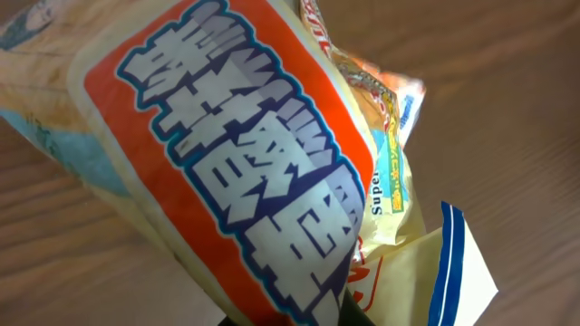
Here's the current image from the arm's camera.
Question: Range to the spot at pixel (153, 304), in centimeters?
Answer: roughly 18.1 centimeters

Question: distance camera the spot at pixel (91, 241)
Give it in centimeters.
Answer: roughly 17.9 centimeters

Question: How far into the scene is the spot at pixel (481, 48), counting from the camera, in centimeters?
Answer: roughly 24.3 centimeters

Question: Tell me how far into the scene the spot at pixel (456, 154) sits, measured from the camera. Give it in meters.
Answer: roughly 0.228 meters

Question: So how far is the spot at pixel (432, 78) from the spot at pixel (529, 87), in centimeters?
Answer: roughly 9.2 centimeters

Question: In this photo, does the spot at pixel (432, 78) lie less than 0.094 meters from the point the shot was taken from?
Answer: no

